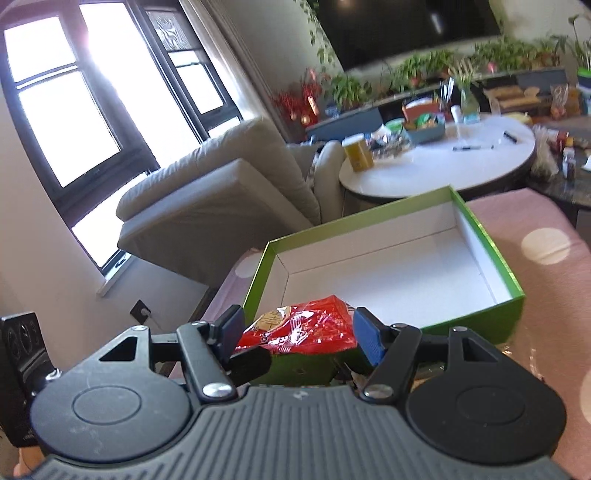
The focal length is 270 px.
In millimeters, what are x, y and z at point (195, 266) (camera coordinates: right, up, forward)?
(-324, -64, 830)

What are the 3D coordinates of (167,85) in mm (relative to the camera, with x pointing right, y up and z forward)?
(-903, 1108, 1509)

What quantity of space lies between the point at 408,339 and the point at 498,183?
66.1 centimetres

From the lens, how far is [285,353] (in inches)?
8.49

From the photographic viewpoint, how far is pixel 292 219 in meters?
0.669

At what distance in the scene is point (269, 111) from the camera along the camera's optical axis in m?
2.139

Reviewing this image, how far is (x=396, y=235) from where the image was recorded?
357 mm

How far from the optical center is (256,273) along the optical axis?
0.347m

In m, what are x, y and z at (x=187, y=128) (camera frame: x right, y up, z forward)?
(-0.761, 0.808, 1.662)

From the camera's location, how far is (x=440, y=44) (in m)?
1.586

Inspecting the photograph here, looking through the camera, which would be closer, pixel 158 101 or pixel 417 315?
pixel 417 315

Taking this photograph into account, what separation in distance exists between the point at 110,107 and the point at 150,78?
0.498 m

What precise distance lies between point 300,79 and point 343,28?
61.3cm

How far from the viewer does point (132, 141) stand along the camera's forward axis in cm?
118.3

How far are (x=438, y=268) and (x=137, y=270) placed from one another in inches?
45.36

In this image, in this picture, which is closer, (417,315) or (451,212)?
(417,315)

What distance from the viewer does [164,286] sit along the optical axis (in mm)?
1166

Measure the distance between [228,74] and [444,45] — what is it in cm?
183.1

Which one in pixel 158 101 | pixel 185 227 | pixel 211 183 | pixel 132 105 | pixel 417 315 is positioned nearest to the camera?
pixel 417 315

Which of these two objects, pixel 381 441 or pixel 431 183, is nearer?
pixel 381 441

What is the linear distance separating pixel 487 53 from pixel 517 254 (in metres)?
2.361

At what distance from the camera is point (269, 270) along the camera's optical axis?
37.4 centimetres

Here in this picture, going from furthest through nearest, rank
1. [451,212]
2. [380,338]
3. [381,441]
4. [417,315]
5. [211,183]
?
[211,183] > [451,212] > [417,315] > [380,338] > [381,441]
